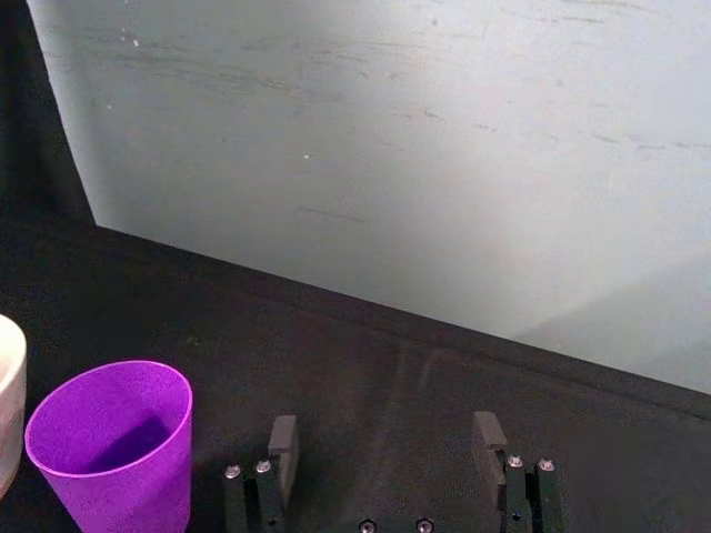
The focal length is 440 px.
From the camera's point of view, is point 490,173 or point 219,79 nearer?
point 490,173

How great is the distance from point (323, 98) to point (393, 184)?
168 millimetres

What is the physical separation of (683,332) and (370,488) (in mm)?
590

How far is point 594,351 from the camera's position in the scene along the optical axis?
2.269 ft

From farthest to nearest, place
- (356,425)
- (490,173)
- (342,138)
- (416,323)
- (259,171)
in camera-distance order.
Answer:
(259,171), (342,138), (490,173), (416,323), (356,425)

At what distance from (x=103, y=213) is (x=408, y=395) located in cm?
87.1

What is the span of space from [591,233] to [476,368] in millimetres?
366

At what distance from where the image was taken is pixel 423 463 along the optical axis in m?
0.285

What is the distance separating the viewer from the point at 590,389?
34.7cm

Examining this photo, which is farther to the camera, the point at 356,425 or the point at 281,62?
the point at 281,62

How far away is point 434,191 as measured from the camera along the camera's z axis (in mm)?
661

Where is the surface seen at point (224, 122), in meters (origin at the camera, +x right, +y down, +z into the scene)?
(-0.218, -0.244, 0.734)

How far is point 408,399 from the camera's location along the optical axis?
1.076ft

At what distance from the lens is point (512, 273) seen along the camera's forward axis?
2.221ft

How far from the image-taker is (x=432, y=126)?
2.036 feet

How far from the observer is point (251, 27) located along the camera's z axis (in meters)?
0.649

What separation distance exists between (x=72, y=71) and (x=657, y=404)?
1004mm

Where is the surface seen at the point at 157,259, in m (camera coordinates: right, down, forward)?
(-0.209, -0.008, 0.461)

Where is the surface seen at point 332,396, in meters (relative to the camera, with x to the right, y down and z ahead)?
(-0.016, 0.097, 0.325)

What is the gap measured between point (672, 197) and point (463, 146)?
10.75 inches

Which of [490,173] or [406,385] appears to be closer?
[406,385]

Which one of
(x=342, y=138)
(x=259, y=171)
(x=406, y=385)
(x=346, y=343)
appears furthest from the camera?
(x=259, y=171)

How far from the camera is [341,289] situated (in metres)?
0.801
